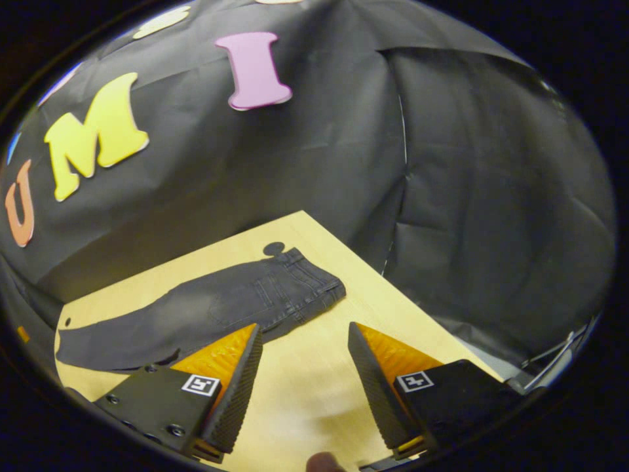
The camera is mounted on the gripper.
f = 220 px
please estimate depth for pixel (435,134)
[cm] Just the number. Answer: 51.9
How far is pixel (327,394) from where the picture was taken? [cm] Just the number. Answer: 17.4
How much is the distance from pixel (291,332) to pixel (408,250)? [cm] Just the number. Answer: 69.9
Distance, pixel (449,138) to pixel (306,181)? [cm] Just the number. Answer: 48.6
